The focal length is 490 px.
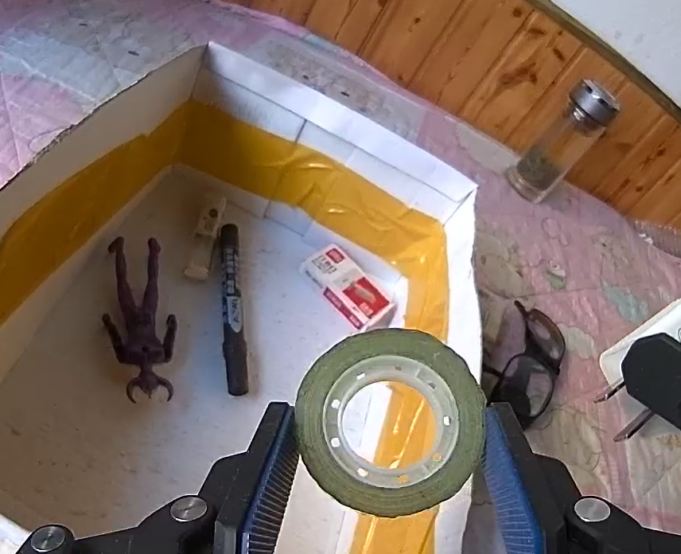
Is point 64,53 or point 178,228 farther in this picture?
point 64,53

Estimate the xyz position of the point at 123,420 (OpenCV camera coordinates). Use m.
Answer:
(-0.125, 0.080, 0.252)

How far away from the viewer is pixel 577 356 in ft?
1.539

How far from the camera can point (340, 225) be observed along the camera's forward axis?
387 mm

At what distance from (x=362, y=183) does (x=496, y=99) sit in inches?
17.83

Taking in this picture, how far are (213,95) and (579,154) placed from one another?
1.632ft

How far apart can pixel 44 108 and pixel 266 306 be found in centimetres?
28.1

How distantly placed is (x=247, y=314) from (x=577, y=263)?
0.460 meters

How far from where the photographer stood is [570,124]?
22.70 inches

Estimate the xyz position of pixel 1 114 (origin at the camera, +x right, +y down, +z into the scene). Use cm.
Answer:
(-30.4, -14.4, 34.4)

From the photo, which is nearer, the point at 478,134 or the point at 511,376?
the point at 511,376

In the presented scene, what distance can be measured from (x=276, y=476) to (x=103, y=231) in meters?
0.264

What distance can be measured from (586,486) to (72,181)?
44.2 centimetres

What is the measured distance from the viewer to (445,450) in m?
0.114

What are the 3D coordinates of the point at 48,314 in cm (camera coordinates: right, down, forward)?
(-18.3, 2.2, 26.8)

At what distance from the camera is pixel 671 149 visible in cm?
67.7

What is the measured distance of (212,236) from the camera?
354 mm

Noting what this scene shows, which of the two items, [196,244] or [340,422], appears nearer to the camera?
[340,422]

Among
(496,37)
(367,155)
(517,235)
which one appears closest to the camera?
(367,155)

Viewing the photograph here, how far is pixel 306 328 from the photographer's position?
1.147 feet

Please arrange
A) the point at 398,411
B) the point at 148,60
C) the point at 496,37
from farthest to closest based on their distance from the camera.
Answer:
the point at 496,37
the point at 148,60
the point at 398,411

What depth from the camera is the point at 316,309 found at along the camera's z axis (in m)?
0.365

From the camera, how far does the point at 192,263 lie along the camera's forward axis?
13.18 inches
